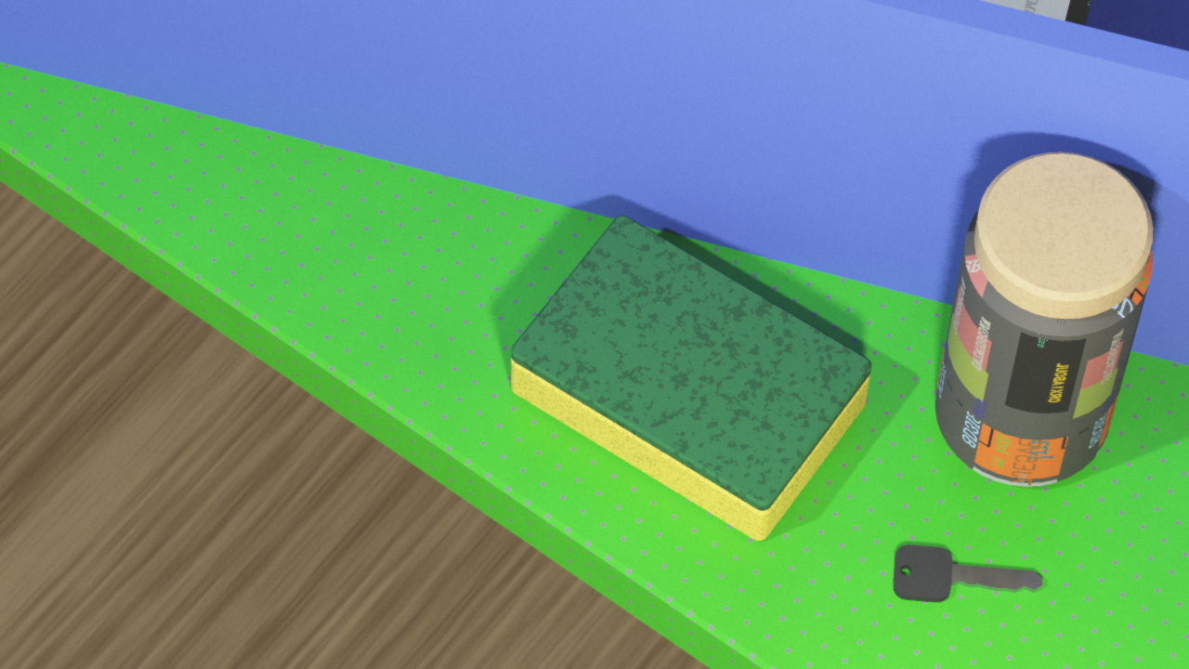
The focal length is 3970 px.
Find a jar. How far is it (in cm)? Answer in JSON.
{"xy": [1043, 318], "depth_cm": 127.8}
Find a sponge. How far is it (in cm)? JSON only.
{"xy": [690, 376], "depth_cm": 136.2}
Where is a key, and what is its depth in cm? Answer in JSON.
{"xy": [944, 574], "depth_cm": 135.4}
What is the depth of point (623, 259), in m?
1.385
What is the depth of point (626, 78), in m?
1.347
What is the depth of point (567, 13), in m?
1.324
